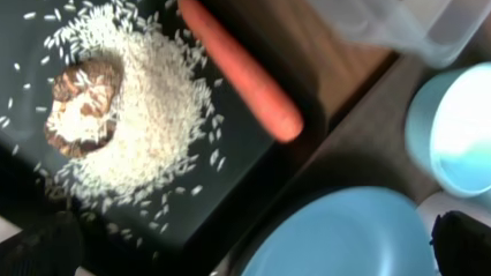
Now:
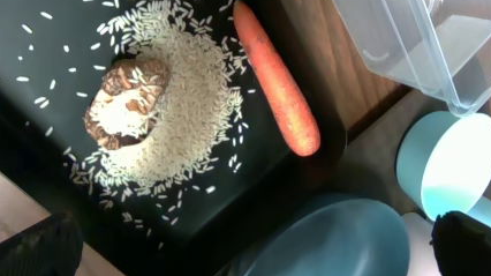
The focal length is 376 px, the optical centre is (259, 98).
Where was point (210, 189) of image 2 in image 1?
[196, 190]
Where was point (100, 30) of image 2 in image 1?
[47, 43]
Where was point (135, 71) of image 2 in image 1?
[79, 73]
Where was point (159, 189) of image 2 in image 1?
[141, 196]
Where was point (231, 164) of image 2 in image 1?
[213, 160]
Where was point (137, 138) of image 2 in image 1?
[98, 141]
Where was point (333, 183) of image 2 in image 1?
[335, 167]
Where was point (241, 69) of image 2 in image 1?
[202, 61]
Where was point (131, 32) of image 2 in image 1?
[79, 41]
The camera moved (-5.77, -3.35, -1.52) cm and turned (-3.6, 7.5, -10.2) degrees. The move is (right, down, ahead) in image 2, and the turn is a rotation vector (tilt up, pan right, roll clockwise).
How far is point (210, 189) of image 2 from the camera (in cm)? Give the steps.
Same point in image 1: (196, 190)
Lens distortion: small
Without the rotation = (196, 190) rotated by (3.6, -7.5, 10.2) degrees = (132, 151)
Disparity in x = 132 - 210 = -78 px
Pixels from centre = 132 - 259 = -127 px
Depth = (focal length * move right - pixels from centre * move ahead) / disparity = (376 * (-5.77) - (-127) * (-1.52)) / (-78) = (-2169.52 - 193.04) / (-78) = -2362.56 / (-78) = 30.3 cm
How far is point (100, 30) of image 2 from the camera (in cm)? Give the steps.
Same point in image 1: (47, 43)
Lens distortion: small
Without the rotation = (47, 43) rotated by (3.6, -7.5, 10.2) degrees = (-10, -33)
Disparity in x = -10 - 100 = -110 px
Pixels from centre = -10 - 259 = -269 px
Depth = (focal length * move right - pixels from centre * move ahead) / disparity = (376 * (-5.77) - (-269) * (-1.52)) / (-110) = (-2169.52 - 408.88) / (-110) = -2578.4 / (-110) = 23.4 cm
